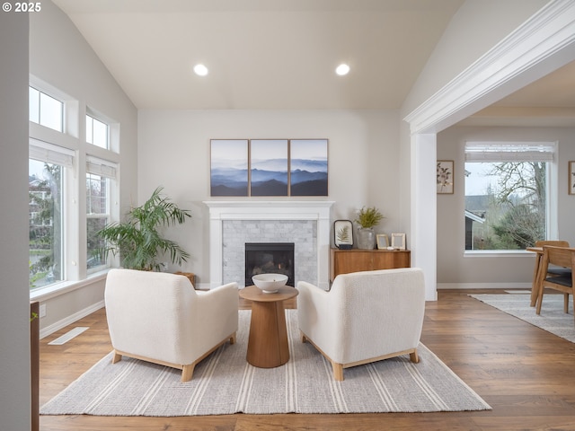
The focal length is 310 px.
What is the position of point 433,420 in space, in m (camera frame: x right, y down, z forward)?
(0.85, 1.19, 1.80)

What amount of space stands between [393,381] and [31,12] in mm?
4434

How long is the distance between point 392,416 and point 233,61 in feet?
13.3

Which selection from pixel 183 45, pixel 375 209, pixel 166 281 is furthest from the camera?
pixel 375 209

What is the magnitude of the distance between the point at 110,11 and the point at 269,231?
130 inches

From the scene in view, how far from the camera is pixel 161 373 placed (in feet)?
7.62

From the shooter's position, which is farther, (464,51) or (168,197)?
(168,197)

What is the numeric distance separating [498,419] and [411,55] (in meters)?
3.84

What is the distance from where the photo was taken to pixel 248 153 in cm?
482

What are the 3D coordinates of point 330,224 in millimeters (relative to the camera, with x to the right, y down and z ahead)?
(663, 147, 4809)

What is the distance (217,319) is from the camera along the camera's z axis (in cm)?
246

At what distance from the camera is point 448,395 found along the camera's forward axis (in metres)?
2.03

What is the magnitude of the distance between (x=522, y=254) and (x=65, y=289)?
630 cm

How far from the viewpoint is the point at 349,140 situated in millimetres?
4859

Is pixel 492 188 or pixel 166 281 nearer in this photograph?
pixel 166 281

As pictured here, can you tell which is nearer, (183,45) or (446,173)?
(183,45)

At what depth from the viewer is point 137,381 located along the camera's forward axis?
2215 millimetres

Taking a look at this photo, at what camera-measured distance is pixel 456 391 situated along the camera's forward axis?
206 cm

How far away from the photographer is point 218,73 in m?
4.15

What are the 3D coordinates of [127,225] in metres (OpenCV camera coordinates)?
(-2.13, 0.14, 4.10)

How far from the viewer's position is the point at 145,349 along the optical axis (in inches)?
90.0

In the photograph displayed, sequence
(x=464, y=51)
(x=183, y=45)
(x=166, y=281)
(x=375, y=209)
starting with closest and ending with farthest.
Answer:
(x=166, y=281) < (x=464, y=51) < (x=183, y=45) < (x=375, y=209)

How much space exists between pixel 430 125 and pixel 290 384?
3330mm
